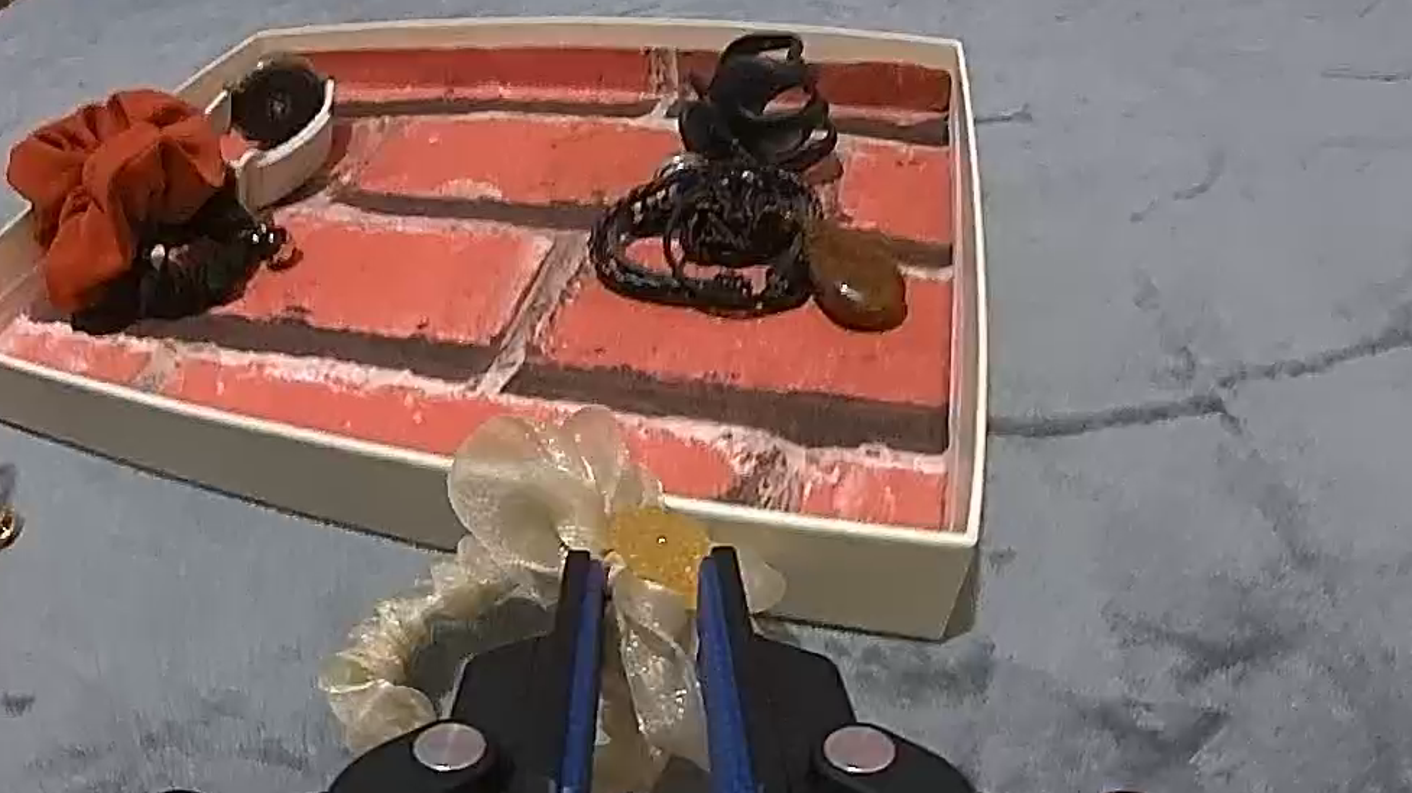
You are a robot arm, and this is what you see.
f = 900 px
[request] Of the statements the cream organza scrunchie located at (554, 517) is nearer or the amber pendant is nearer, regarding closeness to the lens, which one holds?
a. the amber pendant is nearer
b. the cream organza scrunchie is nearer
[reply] b
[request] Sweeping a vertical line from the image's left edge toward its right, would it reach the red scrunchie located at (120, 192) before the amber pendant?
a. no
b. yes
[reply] b
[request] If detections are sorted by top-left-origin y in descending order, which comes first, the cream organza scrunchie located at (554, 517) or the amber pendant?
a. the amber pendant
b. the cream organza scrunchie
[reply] b
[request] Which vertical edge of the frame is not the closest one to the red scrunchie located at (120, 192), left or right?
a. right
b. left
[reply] a
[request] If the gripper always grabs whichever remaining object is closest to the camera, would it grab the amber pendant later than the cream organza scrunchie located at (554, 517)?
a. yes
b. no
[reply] a
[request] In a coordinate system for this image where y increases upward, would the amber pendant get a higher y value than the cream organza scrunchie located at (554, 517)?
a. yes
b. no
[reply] a
